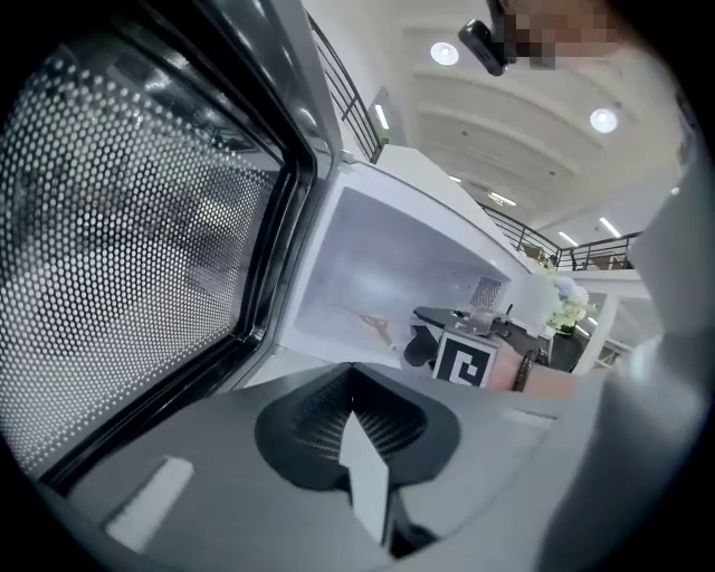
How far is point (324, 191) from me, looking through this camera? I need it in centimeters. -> 14.1 cm
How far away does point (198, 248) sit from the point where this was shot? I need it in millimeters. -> 65 mm
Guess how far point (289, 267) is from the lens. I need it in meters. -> 0.147 m
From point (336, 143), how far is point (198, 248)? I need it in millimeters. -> 122 mm
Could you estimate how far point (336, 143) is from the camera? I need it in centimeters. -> 11.0 cm
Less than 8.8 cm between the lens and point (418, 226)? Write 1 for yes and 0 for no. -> 0
